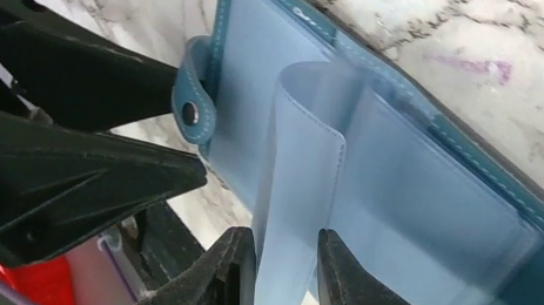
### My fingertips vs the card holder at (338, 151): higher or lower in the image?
lower

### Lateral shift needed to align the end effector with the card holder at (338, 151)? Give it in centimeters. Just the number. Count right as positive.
+1.5

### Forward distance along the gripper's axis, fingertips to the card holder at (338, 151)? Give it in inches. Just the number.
0.5

